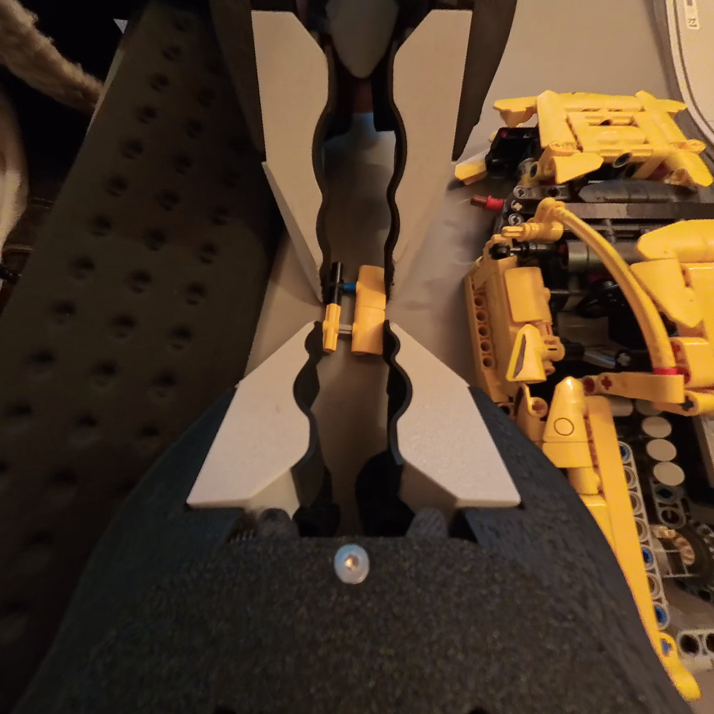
Operator: Given 9 centimeters, is the spot at [713, 677] nearer the camera than that?
1: No
2: Yes
Robot: 1
Operator: Which one is less deep in the scene, the spot at [513, 36] or the spot at [266, 421]?
1: the spot at [513, 36]
2: the spot at [266, 421]
Robot: 2
Operator: What is the depth value of the spot at [198, 324]?
1: 13.5 centimeters
2: 6.9 centimeters
Robot: 1
Operator: How distant is the spot at [126, 174] from the spot at [198, 324]?
1: 8.3 centimeters
2: 4.2 centimeters
3: 1.1 centimeters
4: 2.1 centimeters
Robot: 1
Operator: Tell me how far into the scene the spot at [0, 92] sits, measured from the camera.
1: 19.0 centimeters
2: 10.2 centimeters
3: 65.7 centimeters
4: 35.3 centimeters
Robot: 1
Operator: Which would the camera see as farther away: the spot at [126, 174] or the spot at [644, 648]?
1: the spot at [644, 648]
2: the spot at [126, 174]
Robot: 2
Operator: Please estimate how far the spot at [266, 421] lies from the spot at [713, 677].
1: 13.7 centimeters
2: 33.4 centimeters
3: 21.4 centimeters
Robot: 3
